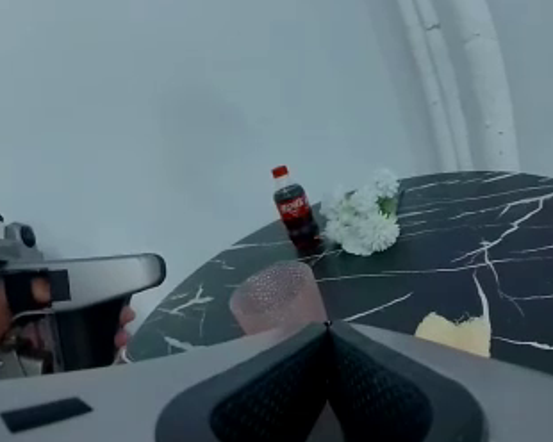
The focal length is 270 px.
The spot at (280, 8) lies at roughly 772 millimeters from the camera.
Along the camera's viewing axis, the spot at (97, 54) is 714 millimeters out.
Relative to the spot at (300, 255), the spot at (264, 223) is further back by 433 millimeters.
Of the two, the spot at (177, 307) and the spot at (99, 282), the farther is the spot at (177, 307).
